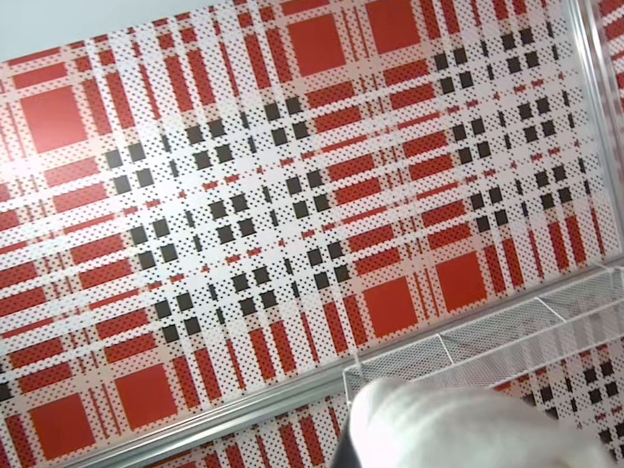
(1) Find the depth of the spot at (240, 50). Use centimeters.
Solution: around 57.5 centimeters
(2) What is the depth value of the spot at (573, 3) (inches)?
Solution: around 20.8 inches
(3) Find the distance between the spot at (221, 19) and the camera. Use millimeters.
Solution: around 572 millimeters
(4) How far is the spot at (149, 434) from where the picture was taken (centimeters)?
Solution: around 62.8 centimeters
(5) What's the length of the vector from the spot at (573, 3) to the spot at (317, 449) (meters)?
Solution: around 0.730 meters
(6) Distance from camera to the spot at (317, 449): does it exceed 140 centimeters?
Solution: no
